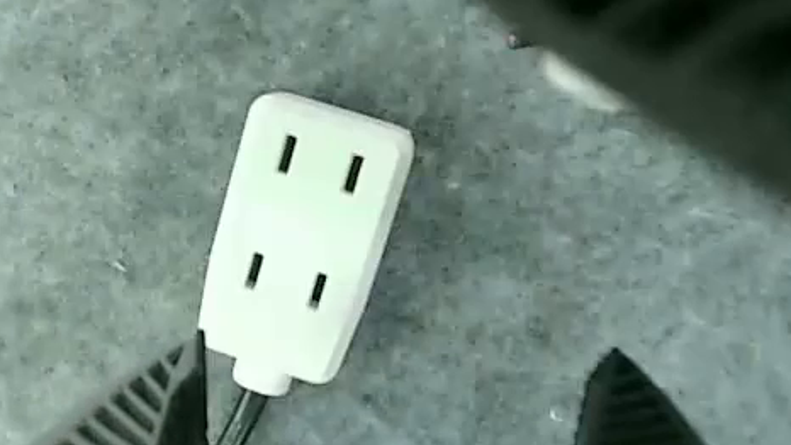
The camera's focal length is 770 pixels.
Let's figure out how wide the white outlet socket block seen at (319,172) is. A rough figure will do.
27mm

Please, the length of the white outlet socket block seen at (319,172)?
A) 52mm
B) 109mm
A) 52mm

